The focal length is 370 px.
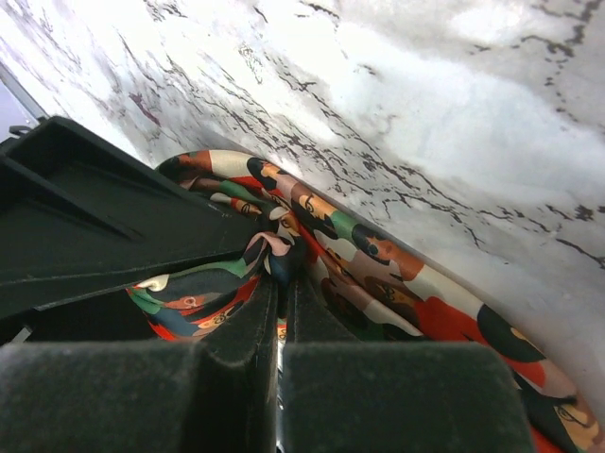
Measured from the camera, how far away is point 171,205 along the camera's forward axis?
0.13 meters

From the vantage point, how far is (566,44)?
4.9cm

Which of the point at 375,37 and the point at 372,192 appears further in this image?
the point at 372,192

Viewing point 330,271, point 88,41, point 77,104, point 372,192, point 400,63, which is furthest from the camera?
point 77,104

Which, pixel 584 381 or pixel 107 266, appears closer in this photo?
pixel 584 381

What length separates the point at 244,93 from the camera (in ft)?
0.37

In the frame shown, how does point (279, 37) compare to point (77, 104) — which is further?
point (77, 104)

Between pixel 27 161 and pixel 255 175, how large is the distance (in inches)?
2.93

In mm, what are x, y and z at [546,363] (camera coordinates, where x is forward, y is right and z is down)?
(81, 53, 30)

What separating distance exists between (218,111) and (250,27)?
4.3 cm

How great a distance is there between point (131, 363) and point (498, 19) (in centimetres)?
6.4

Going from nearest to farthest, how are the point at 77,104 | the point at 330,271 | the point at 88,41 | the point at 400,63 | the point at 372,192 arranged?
the point at 400,63, the point at 372,192, the point at 330,271, the point at 88,41, the point at 77,104

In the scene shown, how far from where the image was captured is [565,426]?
0.08 meters

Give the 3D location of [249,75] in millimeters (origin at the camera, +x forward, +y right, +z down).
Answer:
(106, -16, -44)

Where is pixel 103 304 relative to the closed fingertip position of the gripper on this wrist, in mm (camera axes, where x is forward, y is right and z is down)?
(17, -85, 15)

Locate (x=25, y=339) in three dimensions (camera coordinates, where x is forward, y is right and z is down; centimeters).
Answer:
(14.4, -11.0, 4.4)

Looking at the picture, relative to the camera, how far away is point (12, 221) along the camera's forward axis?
0.386 feet

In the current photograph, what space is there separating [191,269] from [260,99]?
0.189 ft

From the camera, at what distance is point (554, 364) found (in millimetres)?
84

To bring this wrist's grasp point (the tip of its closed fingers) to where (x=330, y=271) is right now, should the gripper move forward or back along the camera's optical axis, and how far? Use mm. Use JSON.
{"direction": "back", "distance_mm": 28}

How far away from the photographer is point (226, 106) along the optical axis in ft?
0.41

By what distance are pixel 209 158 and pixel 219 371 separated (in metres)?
0.11

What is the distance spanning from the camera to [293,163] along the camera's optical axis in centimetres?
11.6

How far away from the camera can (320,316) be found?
9.4 centimetres

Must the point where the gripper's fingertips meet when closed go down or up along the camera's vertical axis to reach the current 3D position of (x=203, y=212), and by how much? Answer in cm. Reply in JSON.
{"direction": "up", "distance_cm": 2.5}

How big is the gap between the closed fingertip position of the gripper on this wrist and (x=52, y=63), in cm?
27.7

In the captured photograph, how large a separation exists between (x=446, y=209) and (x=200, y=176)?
3.91 inches
